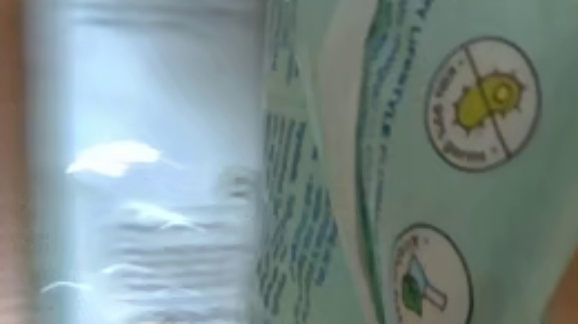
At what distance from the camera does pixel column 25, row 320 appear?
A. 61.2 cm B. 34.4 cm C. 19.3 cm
C
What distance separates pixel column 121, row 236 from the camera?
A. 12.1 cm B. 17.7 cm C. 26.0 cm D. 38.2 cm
B
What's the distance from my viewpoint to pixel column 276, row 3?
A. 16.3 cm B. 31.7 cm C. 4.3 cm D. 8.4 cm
A
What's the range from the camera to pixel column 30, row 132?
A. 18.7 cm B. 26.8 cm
A
